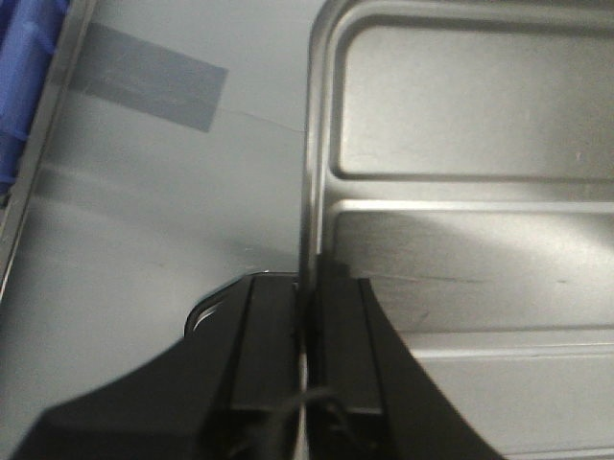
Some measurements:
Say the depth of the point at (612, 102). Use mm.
138 mm

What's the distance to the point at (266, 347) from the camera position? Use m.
0.083 m

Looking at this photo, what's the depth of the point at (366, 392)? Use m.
0.070 m

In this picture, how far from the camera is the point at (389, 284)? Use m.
0.139 m

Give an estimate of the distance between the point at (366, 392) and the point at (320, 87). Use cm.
7.5 cm

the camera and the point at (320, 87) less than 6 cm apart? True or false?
false

